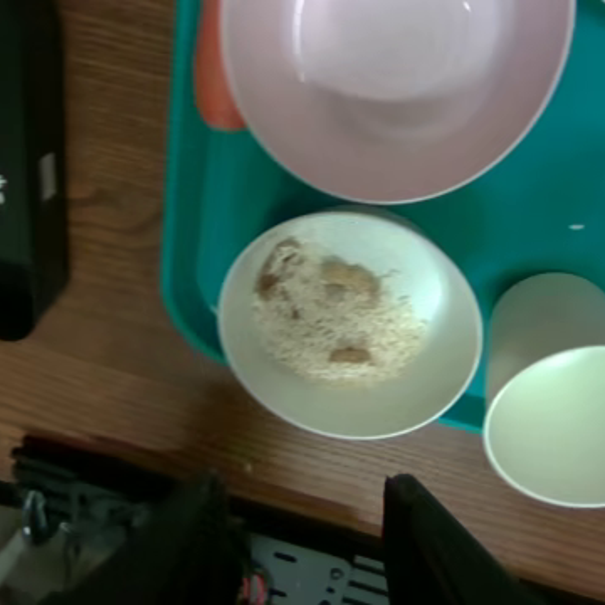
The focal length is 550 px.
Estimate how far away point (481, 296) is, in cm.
27.5
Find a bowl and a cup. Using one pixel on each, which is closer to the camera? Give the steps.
Bowl: at (377, 410), depth ≈ 27.8 cm
Cup: at (597, 409), depth ≈ 24.3 cm
Comparison: 24.3 < 27.8
Answer: cup
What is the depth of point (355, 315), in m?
0.28
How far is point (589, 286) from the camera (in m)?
0.25
